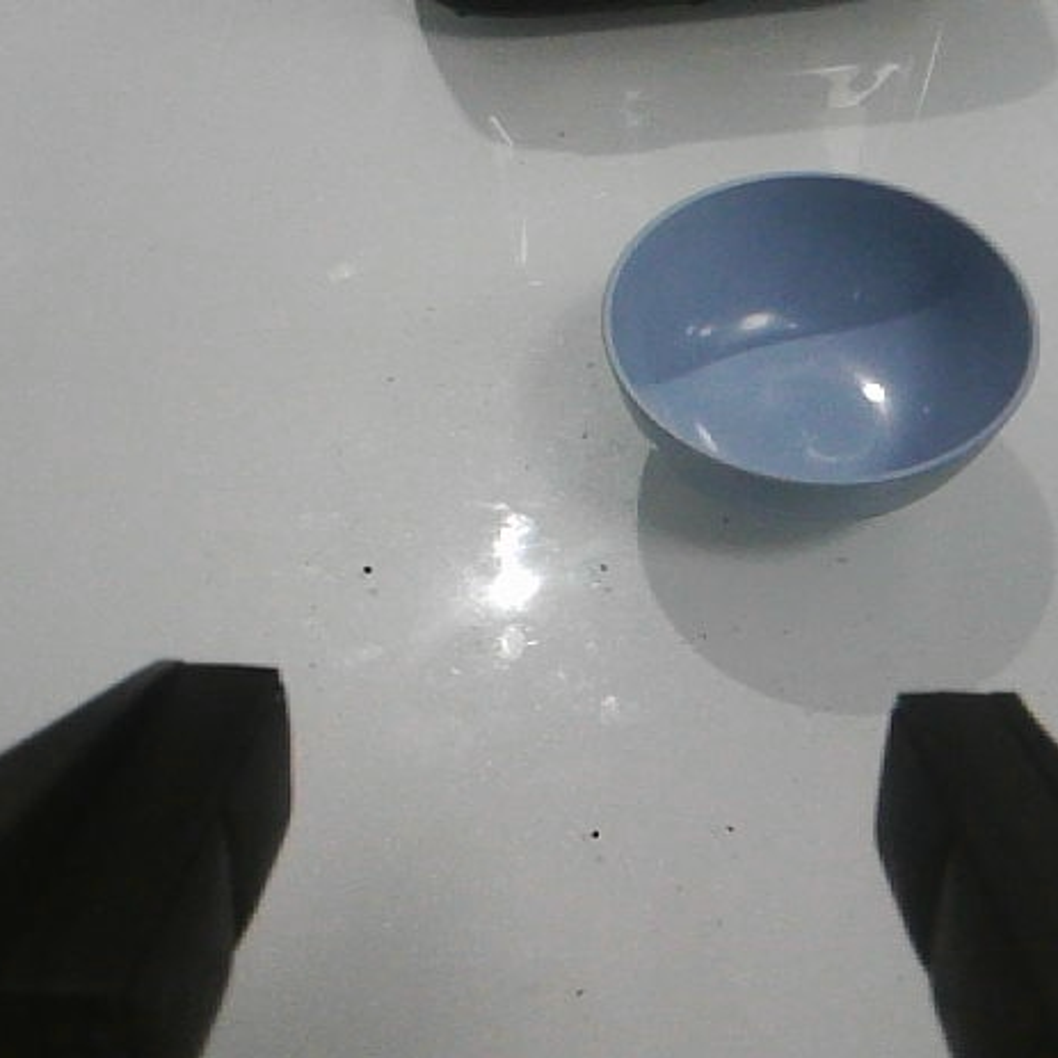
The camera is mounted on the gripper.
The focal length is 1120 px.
### Quick check: the blue bowl wider than 0.2 metres? Answer yes or no.
no

### For this image, determine the depth of the blue bowl. I need it in metres.
0.413

